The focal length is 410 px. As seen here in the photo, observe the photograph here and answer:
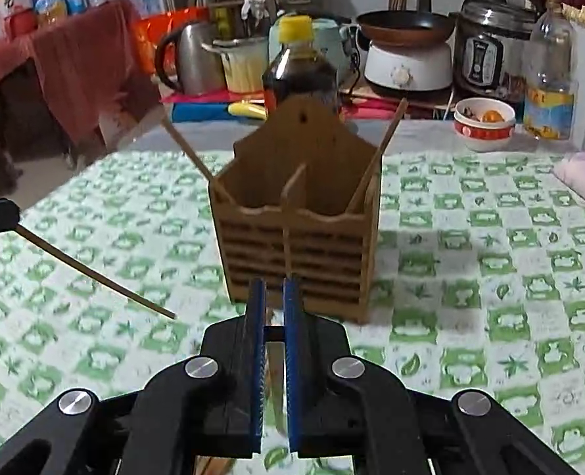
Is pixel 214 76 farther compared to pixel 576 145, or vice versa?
pixel 214 76

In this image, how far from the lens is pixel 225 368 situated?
0.08 m

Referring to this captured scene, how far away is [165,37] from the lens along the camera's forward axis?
105.1 centimetres

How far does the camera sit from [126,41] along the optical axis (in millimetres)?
1930

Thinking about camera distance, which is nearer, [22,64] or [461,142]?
[461,142]

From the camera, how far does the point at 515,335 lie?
1.101 ft

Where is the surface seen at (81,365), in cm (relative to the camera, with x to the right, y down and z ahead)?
(-20.4, 13.2, 34.7)

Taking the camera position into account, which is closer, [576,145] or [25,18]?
[576,145]

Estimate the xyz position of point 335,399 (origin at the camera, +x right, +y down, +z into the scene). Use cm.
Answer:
(0.9, 3.3, 7.7)

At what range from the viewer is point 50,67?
146.8 cm

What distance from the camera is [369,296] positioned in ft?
1.35

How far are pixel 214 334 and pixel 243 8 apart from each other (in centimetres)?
218.9

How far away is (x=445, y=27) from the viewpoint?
80.6cm

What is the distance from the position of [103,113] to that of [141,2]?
0.84m

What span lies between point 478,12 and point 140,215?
865 mm

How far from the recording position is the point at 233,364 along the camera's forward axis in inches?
3.35

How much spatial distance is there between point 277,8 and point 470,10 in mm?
1435

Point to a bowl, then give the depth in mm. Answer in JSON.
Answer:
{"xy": [485, 120], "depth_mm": 683}
